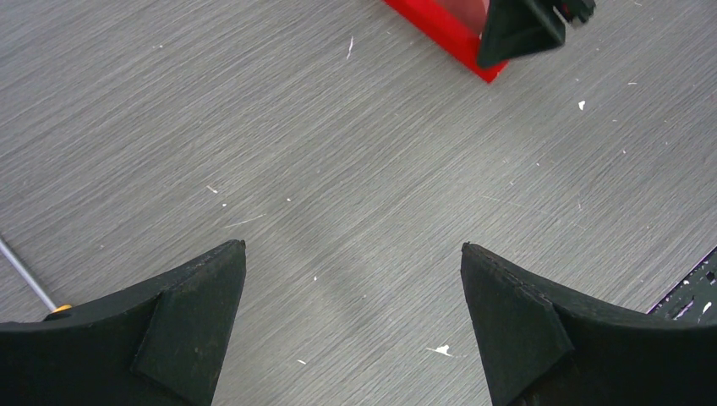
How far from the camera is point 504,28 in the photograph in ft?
0.99

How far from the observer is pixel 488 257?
4.79 inches

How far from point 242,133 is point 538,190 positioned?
283 millimetres

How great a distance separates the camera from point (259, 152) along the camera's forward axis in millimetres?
328

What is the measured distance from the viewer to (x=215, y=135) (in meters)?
0.33

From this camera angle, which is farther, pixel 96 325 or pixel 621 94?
pixel 621 94

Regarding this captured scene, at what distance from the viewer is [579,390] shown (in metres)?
0.07

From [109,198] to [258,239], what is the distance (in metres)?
0.13

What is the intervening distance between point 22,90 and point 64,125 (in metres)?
0.05

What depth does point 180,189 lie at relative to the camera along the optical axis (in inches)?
12.47

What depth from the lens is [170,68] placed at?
333mm

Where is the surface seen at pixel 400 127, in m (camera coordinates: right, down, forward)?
(0.040, -0.074, 0.345)

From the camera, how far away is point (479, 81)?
361 millimetres

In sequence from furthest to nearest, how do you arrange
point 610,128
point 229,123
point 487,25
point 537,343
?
point 610,128 → point 229,123 → point 487,25 → point 537,343

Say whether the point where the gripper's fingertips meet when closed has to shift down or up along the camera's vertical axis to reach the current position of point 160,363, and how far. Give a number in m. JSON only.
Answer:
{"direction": "down", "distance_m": 0.019}

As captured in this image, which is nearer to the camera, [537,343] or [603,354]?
[603,354]

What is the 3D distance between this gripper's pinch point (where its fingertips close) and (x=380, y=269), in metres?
0.18

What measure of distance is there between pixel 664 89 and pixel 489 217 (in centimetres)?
24.4

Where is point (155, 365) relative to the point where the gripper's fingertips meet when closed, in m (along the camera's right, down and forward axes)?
(-0.044, 0.019, -0.066)

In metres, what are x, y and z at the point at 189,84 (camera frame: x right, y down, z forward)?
(-0.154, -0.111, 0.332)

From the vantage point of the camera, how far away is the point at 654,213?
14.05 inches

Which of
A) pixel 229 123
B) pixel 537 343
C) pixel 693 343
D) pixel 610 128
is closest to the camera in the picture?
pixel 693 343

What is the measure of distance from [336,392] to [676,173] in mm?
394

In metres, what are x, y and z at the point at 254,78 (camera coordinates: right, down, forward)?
(-0.096, -0.118, 0.339)

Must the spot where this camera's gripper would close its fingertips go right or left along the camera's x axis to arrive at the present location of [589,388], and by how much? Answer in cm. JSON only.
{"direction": "right", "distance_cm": 4.6}

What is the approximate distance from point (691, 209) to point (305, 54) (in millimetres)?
411

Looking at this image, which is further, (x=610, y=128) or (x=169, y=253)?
(x=610, y=128)
